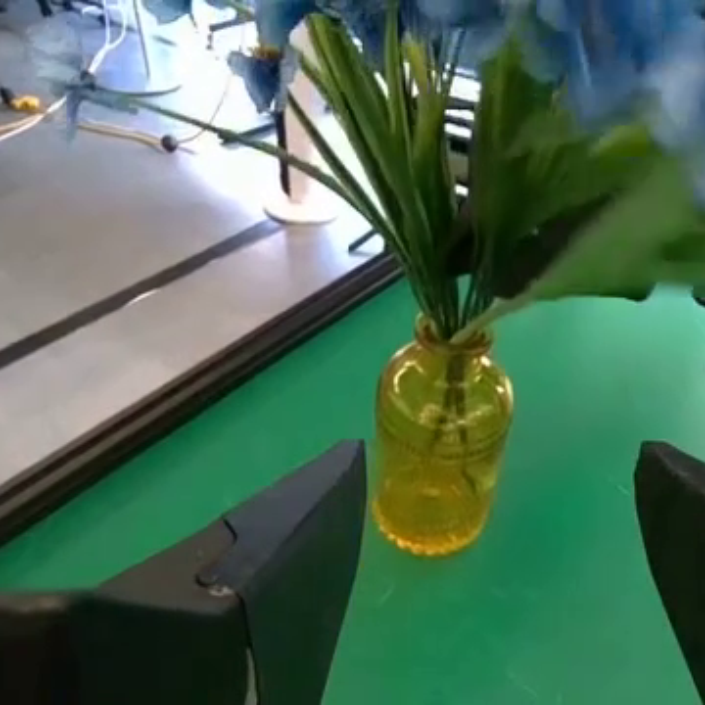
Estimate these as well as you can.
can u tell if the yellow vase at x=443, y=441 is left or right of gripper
left
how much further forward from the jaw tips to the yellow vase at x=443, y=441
15.2 centimeters
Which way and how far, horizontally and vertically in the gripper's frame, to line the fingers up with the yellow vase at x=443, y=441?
1.2 centimeters to the left, then 7.2 centimeters down
